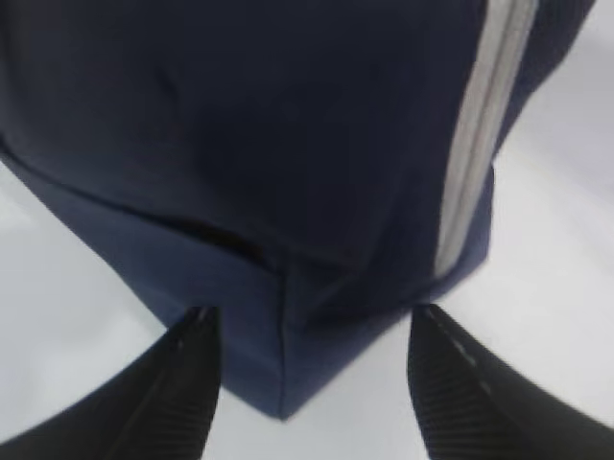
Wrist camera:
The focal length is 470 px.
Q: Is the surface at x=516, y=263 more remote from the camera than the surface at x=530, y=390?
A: yes
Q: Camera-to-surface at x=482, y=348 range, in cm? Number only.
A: 9.2
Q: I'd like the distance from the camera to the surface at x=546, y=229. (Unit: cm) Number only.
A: 31.6
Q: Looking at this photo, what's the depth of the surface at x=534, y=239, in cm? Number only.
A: 31.3
